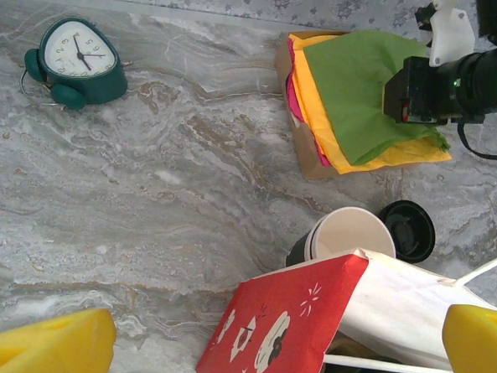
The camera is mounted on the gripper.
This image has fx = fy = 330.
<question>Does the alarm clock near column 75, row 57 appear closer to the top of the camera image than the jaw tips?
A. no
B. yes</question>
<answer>B</answer>
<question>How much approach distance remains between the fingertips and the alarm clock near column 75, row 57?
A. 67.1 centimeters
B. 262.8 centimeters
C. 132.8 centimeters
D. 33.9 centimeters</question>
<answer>D</answer>
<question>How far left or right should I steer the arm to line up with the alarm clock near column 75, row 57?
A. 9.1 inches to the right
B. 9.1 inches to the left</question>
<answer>B</answer>
